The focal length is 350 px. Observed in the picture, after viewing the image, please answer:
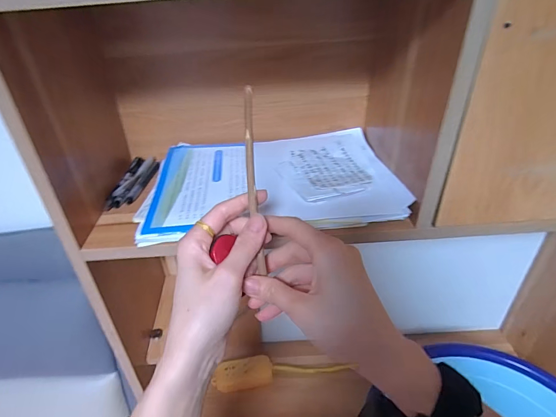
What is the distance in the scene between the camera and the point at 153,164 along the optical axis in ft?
1.73

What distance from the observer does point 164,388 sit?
0.23 m

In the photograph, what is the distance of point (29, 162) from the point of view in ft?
1.02

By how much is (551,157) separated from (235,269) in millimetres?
320

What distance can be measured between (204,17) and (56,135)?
253mm

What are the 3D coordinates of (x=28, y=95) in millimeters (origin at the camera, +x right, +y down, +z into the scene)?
(-226, -102, 302)

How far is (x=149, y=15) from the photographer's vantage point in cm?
44.1

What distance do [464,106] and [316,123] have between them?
0.28 metres

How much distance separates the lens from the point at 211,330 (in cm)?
24.3

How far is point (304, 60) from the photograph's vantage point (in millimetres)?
527

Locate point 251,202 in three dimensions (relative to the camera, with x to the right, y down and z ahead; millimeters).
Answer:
(-23, -5, 295)

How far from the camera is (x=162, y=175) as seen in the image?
476mm

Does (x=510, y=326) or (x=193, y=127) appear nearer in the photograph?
(x=193, y=127)

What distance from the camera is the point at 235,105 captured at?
544mm

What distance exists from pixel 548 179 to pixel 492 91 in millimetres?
122

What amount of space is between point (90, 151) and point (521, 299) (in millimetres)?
903

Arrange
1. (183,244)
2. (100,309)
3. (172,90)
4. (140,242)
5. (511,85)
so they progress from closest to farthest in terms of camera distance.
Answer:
(183,244) → (511,85) → (140,242) → (100,309) → (172,90)

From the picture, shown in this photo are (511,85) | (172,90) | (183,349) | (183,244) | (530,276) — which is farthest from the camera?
(530,276)

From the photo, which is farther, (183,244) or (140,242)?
(140,242)

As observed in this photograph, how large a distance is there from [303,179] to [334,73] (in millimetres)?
201

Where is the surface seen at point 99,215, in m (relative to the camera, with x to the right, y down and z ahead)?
(-0.225, 0.009, 0.428)

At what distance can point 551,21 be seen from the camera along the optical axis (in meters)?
0.29

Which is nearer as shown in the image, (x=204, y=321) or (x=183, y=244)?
(x=204, y=321)
